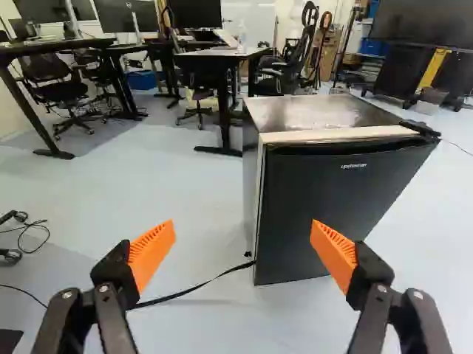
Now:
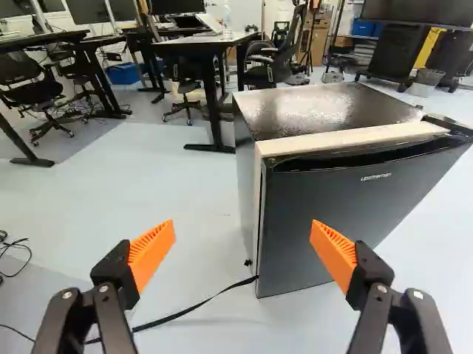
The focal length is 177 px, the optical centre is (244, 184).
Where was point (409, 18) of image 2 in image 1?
[415, 39]
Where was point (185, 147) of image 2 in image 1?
[195, 148]
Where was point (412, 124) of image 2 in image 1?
[390, 126]
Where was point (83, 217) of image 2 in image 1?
[99, 205]
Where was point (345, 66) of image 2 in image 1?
[352, 82]
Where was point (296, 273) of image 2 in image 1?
[292, 261]
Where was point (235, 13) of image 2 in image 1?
[249, 30]
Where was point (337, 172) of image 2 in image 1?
[324, 159]
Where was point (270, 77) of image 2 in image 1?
[279, 88]
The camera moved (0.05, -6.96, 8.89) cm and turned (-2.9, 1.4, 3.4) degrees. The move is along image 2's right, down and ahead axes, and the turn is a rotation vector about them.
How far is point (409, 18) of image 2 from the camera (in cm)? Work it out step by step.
In image 1: (415, 39)
Lens distortion: too large to triangulate
Depth ≈ 263.5 cm
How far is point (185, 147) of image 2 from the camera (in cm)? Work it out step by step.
In image 1: (195, 148)
Lens distortion: small
Without the rotation = (195, 148) rotated by (2.9, -1.4, -3.4) degrees = (187, 141)
Disparity in y = 141 - 147 = -6 px, too small to triangulate
Depth ≈ 176.5 cm
